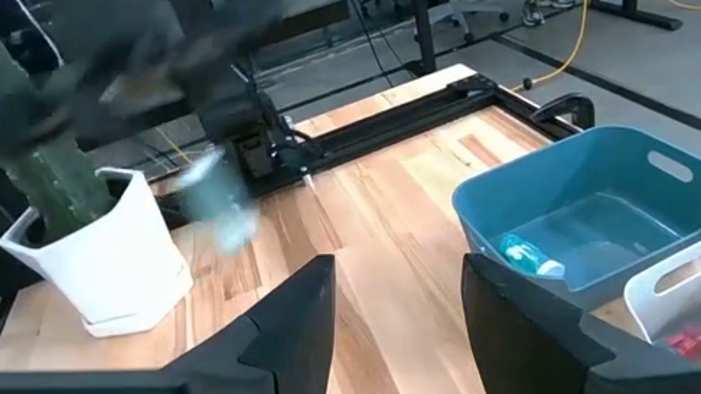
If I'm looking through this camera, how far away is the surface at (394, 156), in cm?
66.6 cm
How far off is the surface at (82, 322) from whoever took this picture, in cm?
54.3 cm
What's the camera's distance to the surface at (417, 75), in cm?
296.9 cm
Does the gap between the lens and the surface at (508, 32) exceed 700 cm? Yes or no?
no
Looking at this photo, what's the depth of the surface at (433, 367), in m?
0.390 m
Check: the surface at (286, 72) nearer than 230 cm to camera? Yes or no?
no
